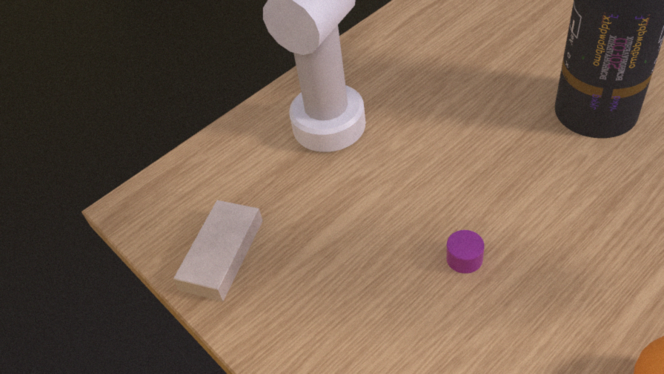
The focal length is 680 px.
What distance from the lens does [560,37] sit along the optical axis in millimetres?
837

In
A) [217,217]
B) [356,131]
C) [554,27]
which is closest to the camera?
[217,217]

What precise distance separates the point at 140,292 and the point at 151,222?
1001 millimetres

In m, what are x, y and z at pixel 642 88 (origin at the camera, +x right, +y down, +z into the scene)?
(0.312, -0.099, 0.681)

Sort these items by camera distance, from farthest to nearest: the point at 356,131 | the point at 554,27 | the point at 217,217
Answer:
the point at 554,27, the point at 356,131, the point at 217,217

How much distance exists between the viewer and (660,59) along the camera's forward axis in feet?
2.60

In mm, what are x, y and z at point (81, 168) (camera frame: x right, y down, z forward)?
(-725, -55, 1960)

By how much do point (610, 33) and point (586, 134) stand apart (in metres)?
0.13

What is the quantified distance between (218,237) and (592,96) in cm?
40.1

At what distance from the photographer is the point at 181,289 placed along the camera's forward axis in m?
0.65

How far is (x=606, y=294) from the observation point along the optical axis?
23.70 inches

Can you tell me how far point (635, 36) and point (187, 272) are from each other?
18.50 inches

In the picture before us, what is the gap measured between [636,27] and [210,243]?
44.4 centimetres

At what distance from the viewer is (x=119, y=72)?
2.23m

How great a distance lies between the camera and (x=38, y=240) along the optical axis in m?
1.80

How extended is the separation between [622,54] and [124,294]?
1.34 meters

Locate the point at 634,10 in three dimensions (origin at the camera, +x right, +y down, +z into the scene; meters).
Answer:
(0.268, -0.156, 0.601)

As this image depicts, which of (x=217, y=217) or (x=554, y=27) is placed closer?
(x=217, y=217)

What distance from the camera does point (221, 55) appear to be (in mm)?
2232

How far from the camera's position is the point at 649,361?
0.50 m

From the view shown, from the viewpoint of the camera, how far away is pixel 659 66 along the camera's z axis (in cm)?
78.4

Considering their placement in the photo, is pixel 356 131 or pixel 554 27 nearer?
pixel 356 131
